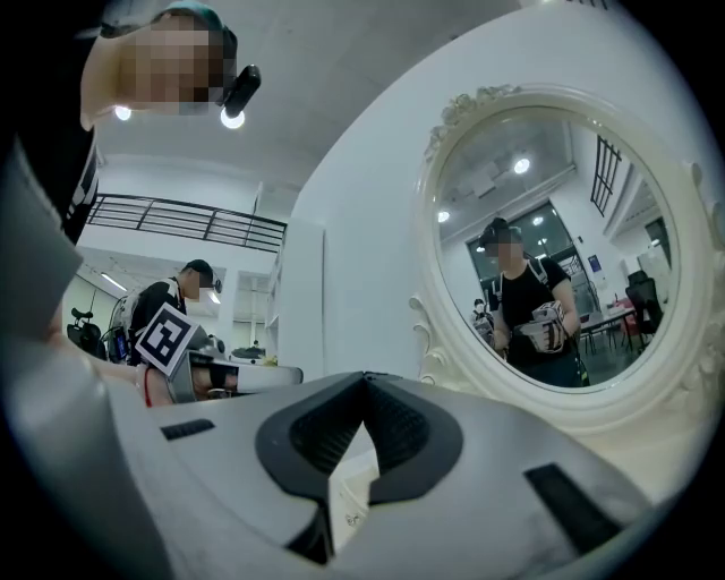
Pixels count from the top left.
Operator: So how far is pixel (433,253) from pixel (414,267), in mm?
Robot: 104 millimeters.
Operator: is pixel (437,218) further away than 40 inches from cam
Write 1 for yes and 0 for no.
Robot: 0
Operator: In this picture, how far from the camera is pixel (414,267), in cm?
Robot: 46.7 centimeters.
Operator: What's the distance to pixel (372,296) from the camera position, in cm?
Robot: 61.3 centimeters.
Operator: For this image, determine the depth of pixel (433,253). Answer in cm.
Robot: 36.7 centimeters.
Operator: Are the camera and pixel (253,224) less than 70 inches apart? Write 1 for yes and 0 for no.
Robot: 0
